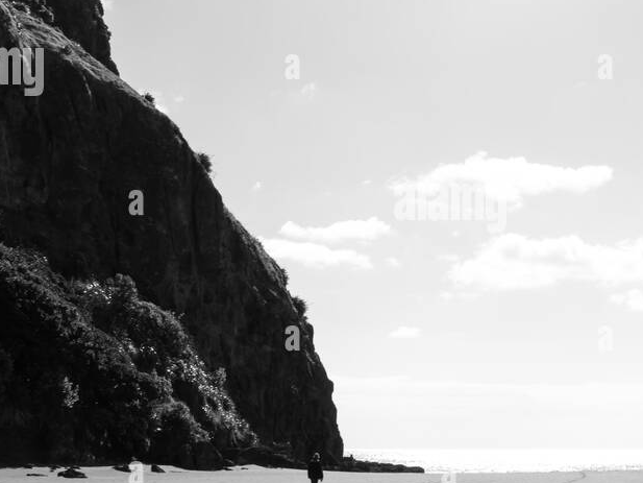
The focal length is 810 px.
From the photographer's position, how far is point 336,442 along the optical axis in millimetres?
76673

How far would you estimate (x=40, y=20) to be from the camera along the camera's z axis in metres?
66.1

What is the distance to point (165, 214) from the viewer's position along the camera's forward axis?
62.2m

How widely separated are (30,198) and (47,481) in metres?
24.6

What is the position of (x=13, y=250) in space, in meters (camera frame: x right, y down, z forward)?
(-16.19, 0.54, 46.43)

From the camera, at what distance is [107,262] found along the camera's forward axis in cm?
5665

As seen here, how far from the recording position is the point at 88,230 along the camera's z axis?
56.1 metres

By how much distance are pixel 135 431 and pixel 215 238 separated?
77.5 ft

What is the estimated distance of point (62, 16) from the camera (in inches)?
2888

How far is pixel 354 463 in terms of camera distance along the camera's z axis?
61673 millimetres

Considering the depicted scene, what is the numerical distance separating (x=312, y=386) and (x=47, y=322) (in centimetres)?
3434

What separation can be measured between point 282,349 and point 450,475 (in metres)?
28.2

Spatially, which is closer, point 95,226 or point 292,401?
point 95,226

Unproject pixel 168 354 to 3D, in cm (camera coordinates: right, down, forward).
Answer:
(-942, 713, 5306)

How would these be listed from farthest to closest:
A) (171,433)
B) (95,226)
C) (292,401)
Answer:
(292,401) → (95,226) → (171,433)

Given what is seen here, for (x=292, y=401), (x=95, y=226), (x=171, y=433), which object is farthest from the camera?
(x=292, y=401)

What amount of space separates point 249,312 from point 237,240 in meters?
6.07

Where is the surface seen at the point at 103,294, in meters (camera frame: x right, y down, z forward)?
(-12.96, 3.27, 51.85)

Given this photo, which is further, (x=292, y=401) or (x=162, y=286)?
(x=292, y=401)

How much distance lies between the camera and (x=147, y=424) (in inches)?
1801

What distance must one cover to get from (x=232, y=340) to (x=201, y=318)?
4.10 metres

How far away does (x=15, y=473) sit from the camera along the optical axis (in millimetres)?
34032
